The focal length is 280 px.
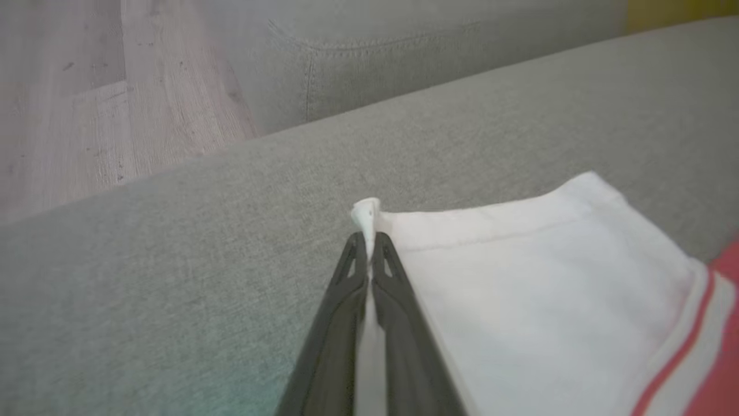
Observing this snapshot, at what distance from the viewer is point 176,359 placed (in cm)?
10.3

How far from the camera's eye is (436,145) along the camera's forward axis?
16.1cm

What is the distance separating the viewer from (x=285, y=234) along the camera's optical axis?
131mm

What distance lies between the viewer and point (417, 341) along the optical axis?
6.7 cm

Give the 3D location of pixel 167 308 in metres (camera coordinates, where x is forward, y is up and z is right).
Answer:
(0.113, -0.036, -0.083)

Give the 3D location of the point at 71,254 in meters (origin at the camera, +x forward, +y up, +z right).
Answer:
(0.127, -0.016, -0.142)

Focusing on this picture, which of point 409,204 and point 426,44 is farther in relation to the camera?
point 426,44

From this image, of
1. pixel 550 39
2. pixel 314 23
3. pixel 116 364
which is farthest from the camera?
pixel 550 39

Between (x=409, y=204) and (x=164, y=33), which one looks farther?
(x=164, y=33)

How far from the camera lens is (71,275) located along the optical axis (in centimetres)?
12.1

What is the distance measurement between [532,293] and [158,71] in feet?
3.203

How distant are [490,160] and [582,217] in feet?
0.174

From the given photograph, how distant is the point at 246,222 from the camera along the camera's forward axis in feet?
0.442

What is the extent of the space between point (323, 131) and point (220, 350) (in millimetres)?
123

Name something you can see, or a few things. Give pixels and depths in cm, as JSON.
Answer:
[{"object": "white sleeve", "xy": [548, 278], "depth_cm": 11.8}]

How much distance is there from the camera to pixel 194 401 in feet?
0.316

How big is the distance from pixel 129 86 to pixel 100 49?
0.223 m

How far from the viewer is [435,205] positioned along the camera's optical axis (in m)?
0.138
